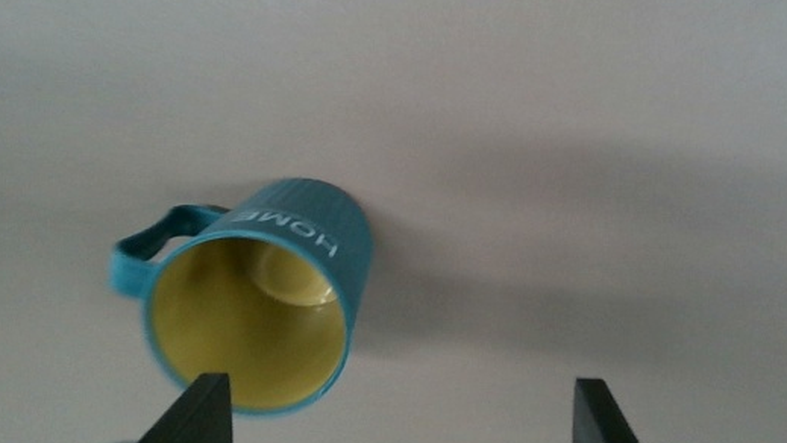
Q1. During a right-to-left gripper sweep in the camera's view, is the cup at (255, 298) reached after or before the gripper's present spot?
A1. after

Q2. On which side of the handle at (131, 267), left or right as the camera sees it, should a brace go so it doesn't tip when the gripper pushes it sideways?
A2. left

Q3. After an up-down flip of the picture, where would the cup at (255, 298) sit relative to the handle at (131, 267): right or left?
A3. right

